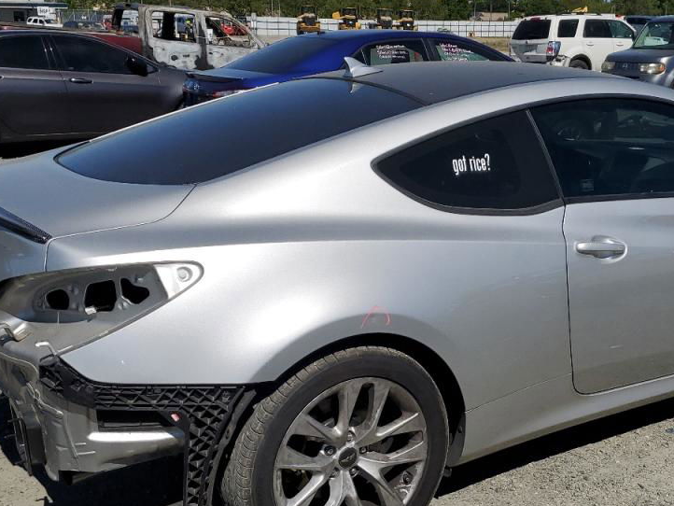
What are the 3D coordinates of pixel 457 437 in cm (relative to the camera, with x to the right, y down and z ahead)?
(43, 65, 327)

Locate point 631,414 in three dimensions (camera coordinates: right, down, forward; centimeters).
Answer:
(139, 76, 429)

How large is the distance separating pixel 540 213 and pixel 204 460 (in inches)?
57.4

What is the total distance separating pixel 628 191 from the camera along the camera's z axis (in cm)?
361

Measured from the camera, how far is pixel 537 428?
3.43 meters

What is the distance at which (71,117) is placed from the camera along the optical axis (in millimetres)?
12519

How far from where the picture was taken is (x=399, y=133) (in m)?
3.24

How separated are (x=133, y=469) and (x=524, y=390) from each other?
1608 mm

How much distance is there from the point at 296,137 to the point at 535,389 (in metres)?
1.25

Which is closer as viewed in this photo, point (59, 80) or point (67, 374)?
point (67, 374)

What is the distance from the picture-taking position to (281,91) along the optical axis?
401 centimetres

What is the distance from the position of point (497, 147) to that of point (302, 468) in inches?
52.6

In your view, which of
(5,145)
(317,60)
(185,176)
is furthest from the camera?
(5,145)

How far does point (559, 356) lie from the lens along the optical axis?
338 cm

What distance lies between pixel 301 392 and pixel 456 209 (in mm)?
861

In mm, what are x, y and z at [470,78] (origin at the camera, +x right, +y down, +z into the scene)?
(534, -691, 3746)

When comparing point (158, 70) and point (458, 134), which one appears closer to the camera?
point (458, 134)

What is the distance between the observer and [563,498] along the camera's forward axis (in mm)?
3522

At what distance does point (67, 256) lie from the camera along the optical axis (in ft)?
9.13

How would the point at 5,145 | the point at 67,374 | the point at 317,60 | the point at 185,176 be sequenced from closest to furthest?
the point at 67,374 < the point at 185,176 < the point at 317,60 < the point at 5,145

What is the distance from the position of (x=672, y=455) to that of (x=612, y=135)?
4.53 feet

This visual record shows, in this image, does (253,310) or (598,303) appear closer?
(253,310)

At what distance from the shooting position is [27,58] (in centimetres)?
1239
